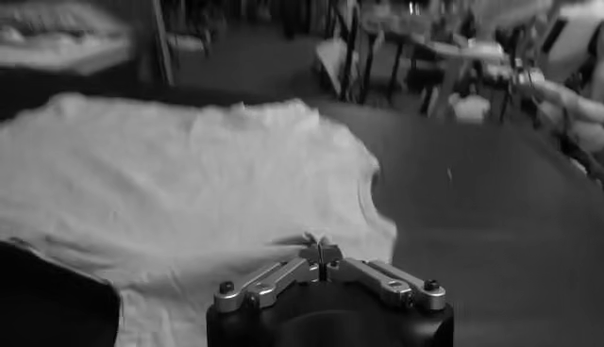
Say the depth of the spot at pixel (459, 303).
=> 290 mm from the camera.
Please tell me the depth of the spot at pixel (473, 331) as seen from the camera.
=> It's roughly 268 mm from the lens.
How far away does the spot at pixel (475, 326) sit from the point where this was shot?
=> Close to 272 mm.
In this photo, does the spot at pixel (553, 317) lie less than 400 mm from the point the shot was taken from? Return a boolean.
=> True
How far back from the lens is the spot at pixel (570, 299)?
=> Somewhere near 306 mm.
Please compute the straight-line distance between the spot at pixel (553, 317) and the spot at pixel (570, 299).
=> Close to 38 mm.
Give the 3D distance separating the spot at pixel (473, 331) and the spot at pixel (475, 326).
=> Just about 6 mm.
